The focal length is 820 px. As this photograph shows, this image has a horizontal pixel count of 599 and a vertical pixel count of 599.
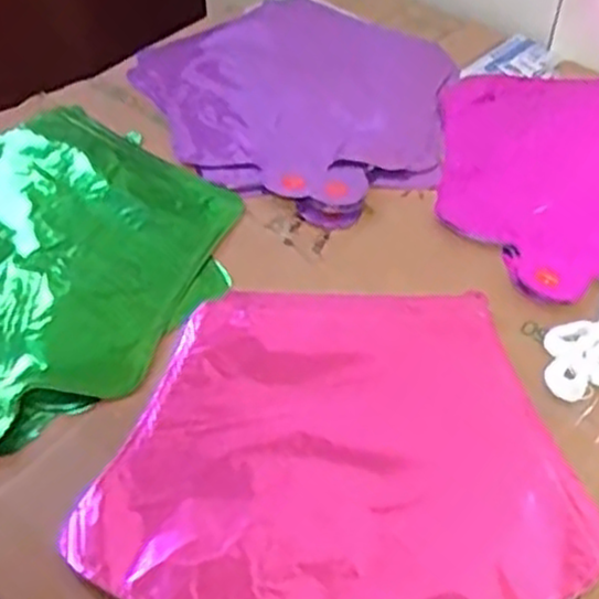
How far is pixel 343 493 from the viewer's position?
0.393 m

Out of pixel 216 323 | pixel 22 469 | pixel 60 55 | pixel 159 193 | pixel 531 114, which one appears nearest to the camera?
pixel 22 469

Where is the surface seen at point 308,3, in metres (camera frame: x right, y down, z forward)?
(0.008, -0.262, 0.730)

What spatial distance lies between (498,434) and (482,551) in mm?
66

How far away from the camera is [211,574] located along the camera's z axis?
1.181ft

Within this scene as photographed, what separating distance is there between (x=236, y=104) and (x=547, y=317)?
287mm

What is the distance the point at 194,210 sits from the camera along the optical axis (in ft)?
1.760

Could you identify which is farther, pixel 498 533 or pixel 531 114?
pixel 531 114

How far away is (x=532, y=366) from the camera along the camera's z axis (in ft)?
1.464

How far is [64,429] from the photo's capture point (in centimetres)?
42.3

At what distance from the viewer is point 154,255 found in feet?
1.654

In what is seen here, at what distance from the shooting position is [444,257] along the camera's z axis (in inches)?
20.02

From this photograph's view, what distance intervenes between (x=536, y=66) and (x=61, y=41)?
764 millimetres

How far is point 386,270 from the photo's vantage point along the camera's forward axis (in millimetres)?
500

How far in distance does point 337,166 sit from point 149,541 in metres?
0.290

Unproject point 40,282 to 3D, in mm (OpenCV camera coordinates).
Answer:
(-152, -10, 489)

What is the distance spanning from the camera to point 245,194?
0.548 meters

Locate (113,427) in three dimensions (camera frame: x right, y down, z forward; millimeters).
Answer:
(-94, 65, 417)

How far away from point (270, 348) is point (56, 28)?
88.1cm

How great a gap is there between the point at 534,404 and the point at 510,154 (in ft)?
0.723

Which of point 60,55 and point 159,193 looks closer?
point 159,193

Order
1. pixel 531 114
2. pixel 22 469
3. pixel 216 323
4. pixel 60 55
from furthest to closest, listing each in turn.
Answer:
pixel 60 55
pixel 531 114
pixel 216 323
pixel 22 469

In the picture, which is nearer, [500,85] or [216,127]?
[216,127]
